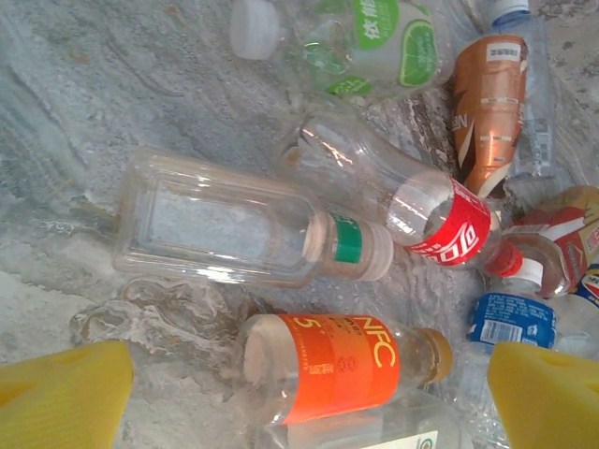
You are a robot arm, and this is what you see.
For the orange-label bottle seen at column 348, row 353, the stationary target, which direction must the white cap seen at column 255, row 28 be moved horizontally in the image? Right
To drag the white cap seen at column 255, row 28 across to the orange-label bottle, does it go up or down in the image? Down
